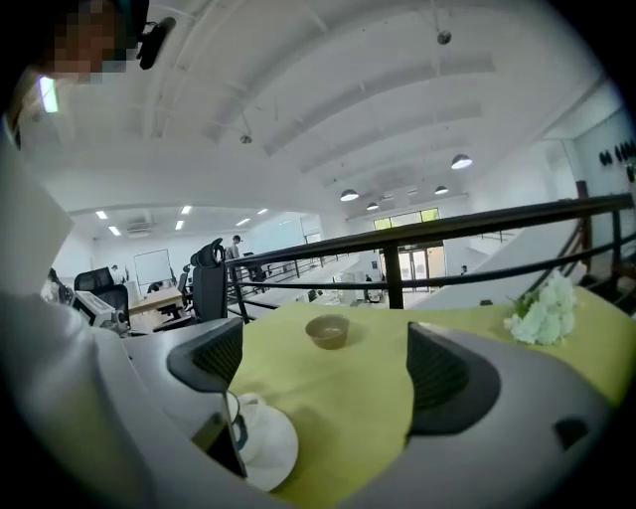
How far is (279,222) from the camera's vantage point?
5.458m

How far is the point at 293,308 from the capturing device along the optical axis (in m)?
0.613

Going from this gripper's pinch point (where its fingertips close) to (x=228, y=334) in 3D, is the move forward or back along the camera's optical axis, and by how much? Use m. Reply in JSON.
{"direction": "back", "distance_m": 0.024}

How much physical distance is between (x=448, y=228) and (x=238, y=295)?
1646 mm

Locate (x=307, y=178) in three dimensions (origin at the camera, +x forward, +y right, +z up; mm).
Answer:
(4590, -393, 2347)

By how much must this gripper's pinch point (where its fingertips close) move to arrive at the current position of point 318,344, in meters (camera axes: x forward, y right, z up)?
(0.222, 0.004, -0.175)

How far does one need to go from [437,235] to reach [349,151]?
162.42 inches

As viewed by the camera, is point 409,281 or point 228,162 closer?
point 409,281

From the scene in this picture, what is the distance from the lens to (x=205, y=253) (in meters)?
0.830

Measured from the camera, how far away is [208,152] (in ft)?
7.407

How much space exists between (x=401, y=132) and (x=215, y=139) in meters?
4.309

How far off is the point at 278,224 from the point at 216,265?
194.20 inches

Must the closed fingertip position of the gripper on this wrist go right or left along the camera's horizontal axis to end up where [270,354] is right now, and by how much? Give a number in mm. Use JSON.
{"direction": "left", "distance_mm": 117}

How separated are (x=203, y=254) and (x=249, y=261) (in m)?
0.335

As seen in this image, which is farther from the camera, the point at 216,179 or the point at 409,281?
the point at 216,179

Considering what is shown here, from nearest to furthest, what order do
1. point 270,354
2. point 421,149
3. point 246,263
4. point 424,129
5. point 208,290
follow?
point 270,354 < point 208,290 < point 246,263 < point 424,129 < point 421,149

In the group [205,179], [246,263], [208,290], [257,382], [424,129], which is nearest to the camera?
[257,382]

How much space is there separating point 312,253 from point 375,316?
423 mm

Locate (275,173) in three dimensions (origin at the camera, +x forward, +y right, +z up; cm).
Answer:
(365.5, -117.0, 205.6)

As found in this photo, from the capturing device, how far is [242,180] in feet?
9.717

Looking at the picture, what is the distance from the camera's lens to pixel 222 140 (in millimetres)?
2376

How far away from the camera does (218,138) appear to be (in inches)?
89.96

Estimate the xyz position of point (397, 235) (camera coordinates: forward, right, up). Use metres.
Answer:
(0.512, 0.287, 0.057)

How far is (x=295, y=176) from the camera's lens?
4.198 meters

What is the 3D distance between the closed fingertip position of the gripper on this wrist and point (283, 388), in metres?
0.240

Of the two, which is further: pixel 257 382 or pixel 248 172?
pixel 248 172

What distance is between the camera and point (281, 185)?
3844 mm
